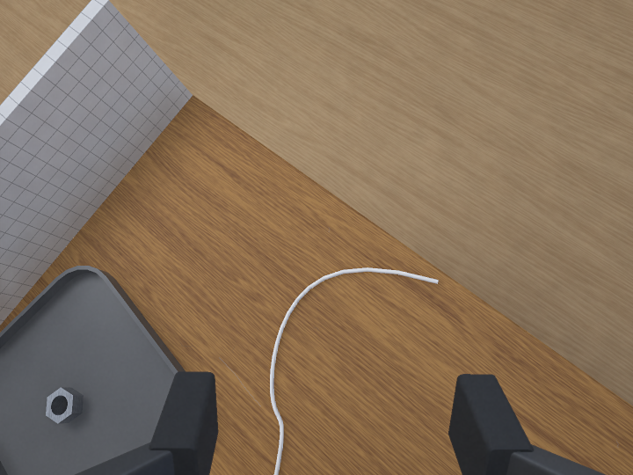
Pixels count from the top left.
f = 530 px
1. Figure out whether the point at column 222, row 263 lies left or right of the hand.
Left
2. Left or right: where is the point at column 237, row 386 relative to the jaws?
Left
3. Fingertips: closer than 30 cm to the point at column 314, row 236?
No
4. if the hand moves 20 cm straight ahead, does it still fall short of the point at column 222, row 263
Yes
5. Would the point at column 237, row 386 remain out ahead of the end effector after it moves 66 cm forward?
No
